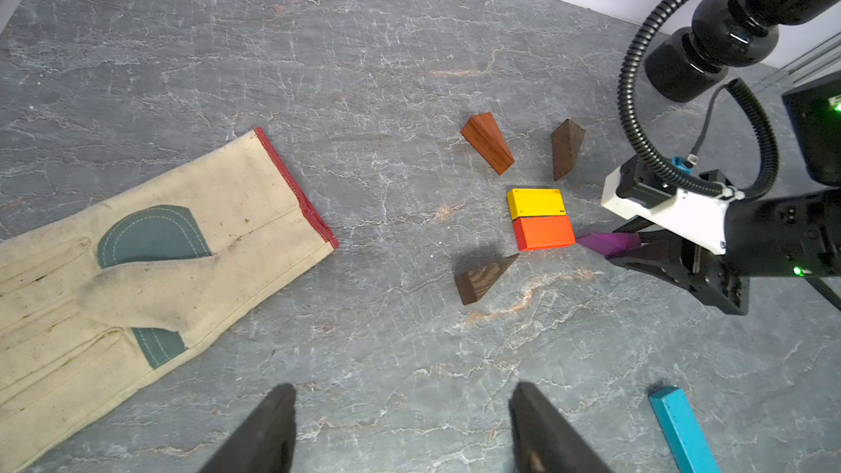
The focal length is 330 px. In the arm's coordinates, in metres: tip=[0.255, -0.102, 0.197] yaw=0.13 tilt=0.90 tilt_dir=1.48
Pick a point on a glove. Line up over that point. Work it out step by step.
Glove: at (114, 292)
Spot straight below the gripper: (336, 379)
Offset right in the picture ≈ -0.155 m
Offset up in the picture ≈ 0.053 m
Picture right, in the arm's axes = (cos(yaw), sin(yaw)) = (cos(0.13), sin(0.13)) = (0.992, 0.130)
Picture up, in the arm's axes = (-sin(yaw), cos(yaw)) = (-0.130, 0.992)
Move = offset right × picture right + offset up × picture up = -0.155 × (0.992, 0.130) + 0.053 × (-0.130, 0.992) = (-0.161, 0.032) m
New position = tip + move = (0.255, -0.102) + (-0.161, 0.032) = (0.094, -0.070) m
Length of the move = √((-0.161)² + 0.032²) = 0.164 m
Lined up to begin with (within 0.02 m)? 0.164 ≥ 0.02, so no
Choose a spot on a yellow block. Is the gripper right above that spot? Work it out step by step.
Yellow block: at (530, 201)
Spot straight below the gripper: (336, 379)
Offset right in the picture ≈ 0.190 m
Offset up in the picture ≈ 0.157 m
Picture right, in the arm's axes = (cos(yaw), sin(yaw)) = (cos(0.13), sin(0.13)) = (0.992, 0.130)
Picture up, in the arm's axes = (-sin(yaw), cos(yaw)) = (-0.130, 0.992)
Move = offset right × picture right + offset up × picture up = 0.190 × (0.992, 0.130) + 0.157 × (-0.130, 0.992) = (0.168, 0.180) m
New position = tip + move = (0.255, -0.102) + (0.168, 0.180) = (0.423, 0.078) m
Length of the move = √(0.168² + 0.180²) = 0.246 m
Lined up (within 0.02 m)? 0.246 ≥ 0.02, so no
